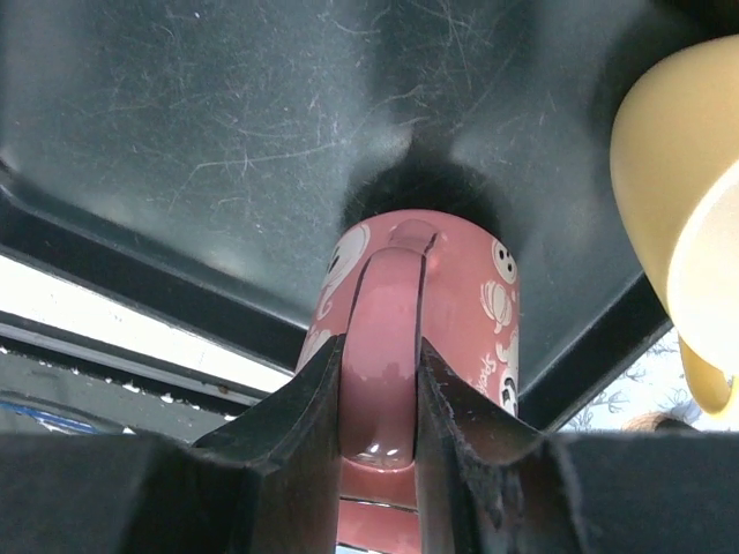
[request] the spot at (389, 469) further from lens than the spot at (228, 332)
[reply] No
[request] what depth is the spot at (598, 49) at
[reply] The z-distance from the camera to the spot at (598, 49) is 18 centimeters.
[request] Which of the spot at (320, 380) and the spot at (107, 222) is the camera farther from?
[reply] Of the spot at (320, 380) and the spot at (107, 222), the one with the larger depth is the spot at (107, 222).
[request] Can you tell how far the spot at (40, 225) is from the camera?
[reply] The camera sees the spot at (40, 225) at a depth of 27 centimeters.
[request] How far is the spot at (389, 469) away from the spot at (677, 389)?
[reply] The distance from the spot at (389, 469) to the spot at (677, 389) is 23 centimeters.
[request] Work out how far the spot at (228, 332) is from the spot at (40, 225).
[reply] The spot at (40, 225) lies at a distance from the spot at (228, 332) of about 11 centimeters.
[request] depth of the spot at (677, 389)
[reply] Relative to the camera, the spot at (677, 389) sits at a depth of 27 centimeters.
